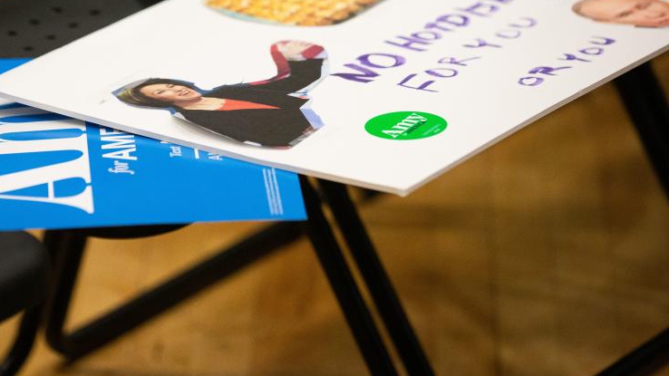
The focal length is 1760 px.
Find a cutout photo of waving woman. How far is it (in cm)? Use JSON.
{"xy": [245, 101], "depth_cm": 186.0}
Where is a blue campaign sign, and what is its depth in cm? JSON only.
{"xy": [72, 168], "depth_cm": 178.5}
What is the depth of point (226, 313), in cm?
304.2
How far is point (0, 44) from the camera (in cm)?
219.4
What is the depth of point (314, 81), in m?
1.89
